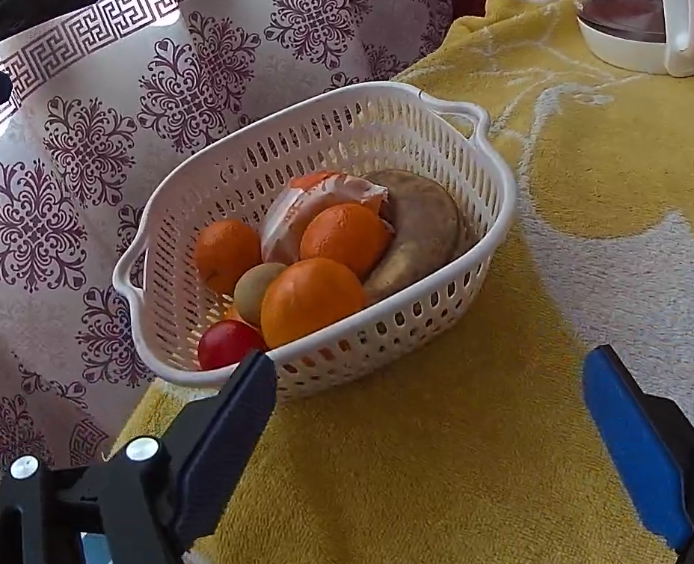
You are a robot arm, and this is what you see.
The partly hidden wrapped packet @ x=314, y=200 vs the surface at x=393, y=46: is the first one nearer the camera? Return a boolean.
True
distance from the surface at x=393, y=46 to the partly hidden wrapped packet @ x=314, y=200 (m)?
0.603
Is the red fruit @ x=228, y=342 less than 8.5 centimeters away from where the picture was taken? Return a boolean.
False
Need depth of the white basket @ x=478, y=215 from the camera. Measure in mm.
196
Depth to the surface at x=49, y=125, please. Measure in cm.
40.0
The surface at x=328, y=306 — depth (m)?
0.157
